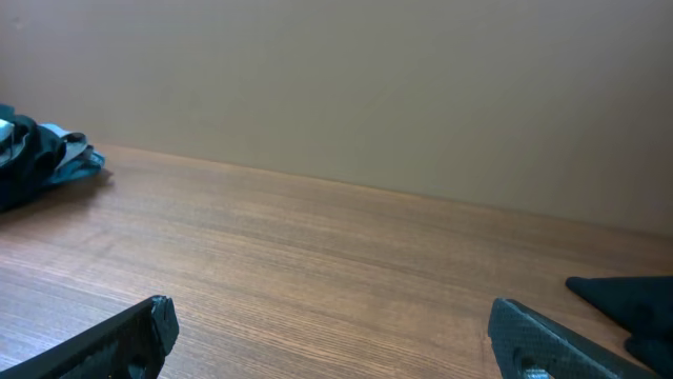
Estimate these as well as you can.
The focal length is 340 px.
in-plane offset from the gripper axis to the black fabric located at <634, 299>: right: 32 cm / down: 19 cm
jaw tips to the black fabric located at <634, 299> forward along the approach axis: 21 cm
